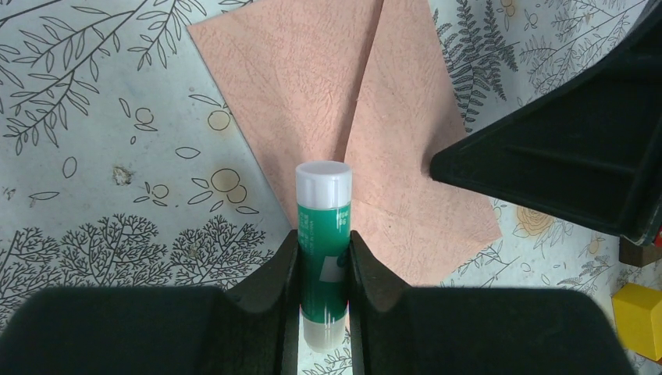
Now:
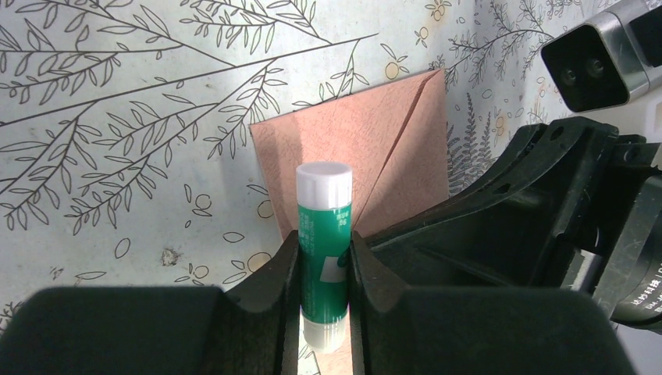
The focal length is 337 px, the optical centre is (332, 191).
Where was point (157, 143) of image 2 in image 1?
[79, 57]
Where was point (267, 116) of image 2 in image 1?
[193, 20]
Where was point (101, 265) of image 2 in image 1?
[52, 185]
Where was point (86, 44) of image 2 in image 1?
out of view
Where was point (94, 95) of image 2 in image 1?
[3, 14]
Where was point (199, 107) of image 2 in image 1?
[114, 16]
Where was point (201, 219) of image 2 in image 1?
[146, 134]
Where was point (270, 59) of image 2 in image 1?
out of view
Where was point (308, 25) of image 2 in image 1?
out of view
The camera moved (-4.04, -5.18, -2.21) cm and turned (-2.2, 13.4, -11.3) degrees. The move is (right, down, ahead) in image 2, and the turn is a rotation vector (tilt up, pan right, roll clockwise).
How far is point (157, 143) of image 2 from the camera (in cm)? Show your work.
In image 1: (79, 57)
Lens distortion: small
Corrected for the turn = (79, 57) rotated by (2.2, -13.4, 11.3) degrees = (-36, -62)
Parallax in y = -62 - 143 = -205 px
Pixels from centre = -62 - 191 = -253 px
Depth = (focal length * move down - pixels from centre * move ahead) / parallax = (337 * (-5.18) - (-253) * (-2.21)) / (-205) = (-1745.66 - 559.13) / (-205) = -2304.79 / (-205) = 11.2 cm
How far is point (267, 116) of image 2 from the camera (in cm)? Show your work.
In image 1: (193, 20)
Lens distortion: small
Corrected for the turn = (193, 20) rotated by (2.2, -13.4, 11.3) degrees = (131, -56)
Parallax in y = -56 - 116 = -172 px
Pixels from centre = -56 - 191 = -247 px
Depth = (focal length * move down - pixels from centre * move ahead) / parallax = (337 * (-5.18) - (-247) * (-2.21)) / (-172) = (-1745.66 - 545.87) / (-172) = -2291.53 / (-172) = 13.3 cm
